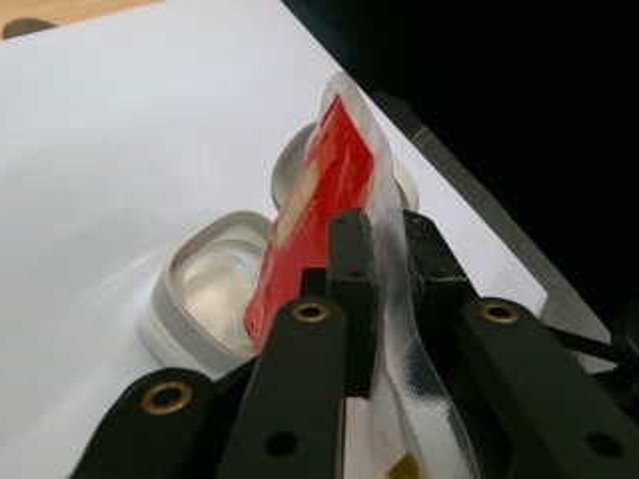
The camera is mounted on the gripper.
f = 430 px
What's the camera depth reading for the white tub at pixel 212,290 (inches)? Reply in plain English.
The depth is 12.8 inches.
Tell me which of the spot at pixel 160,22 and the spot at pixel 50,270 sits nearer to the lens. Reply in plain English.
It's the spot at pixel 50,270.
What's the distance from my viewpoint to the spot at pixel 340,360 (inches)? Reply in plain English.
It's about 2.5 inches away.
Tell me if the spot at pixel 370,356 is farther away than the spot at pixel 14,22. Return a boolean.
false
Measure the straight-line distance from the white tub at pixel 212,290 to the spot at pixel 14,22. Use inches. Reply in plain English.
Approximately 11.0 inches.
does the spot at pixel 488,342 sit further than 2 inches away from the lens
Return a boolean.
true
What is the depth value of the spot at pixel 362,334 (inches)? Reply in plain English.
That's 3.2 inches.
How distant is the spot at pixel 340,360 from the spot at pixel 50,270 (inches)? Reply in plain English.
Roughly 11.0 inches in a straight line.
